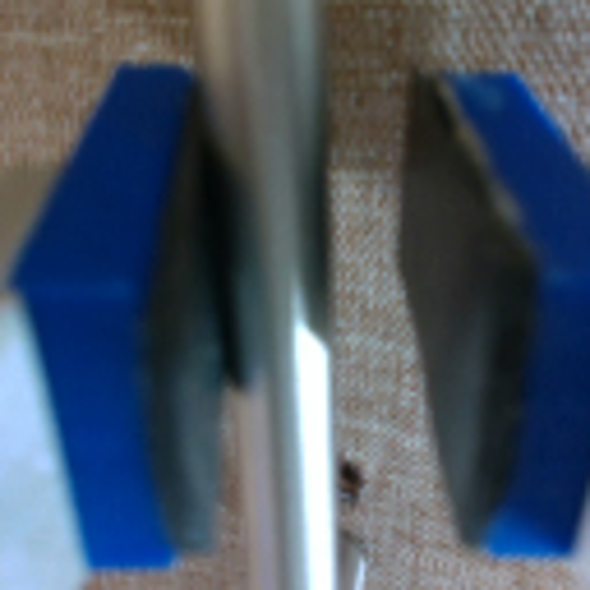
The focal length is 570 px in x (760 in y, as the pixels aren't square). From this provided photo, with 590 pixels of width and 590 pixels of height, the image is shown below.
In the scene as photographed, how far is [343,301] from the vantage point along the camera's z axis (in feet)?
0.307

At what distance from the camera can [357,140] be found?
85 millimetres

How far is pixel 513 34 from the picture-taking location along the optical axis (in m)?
0.077

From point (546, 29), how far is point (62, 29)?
69 mm

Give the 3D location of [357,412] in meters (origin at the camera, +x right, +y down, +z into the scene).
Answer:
(0.011, 0.016, 0.100)

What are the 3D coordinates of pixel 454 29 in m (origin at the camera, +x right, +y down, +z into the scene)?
(0.022, -0.027, 0.079)

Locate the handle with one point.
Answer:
(283, 278)

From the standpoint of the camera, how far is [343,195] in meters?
0.088

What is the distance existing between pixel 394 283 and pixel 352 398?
18 millimetres

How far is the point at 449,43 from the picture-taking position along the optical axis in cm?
7.9

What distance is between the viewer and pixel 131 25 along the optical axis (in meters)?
0.083

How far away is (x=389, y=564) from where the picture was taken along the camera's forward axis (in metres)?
0.108

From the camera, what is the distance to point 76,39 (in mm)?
85

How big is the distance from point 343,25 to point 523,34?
0.079ft
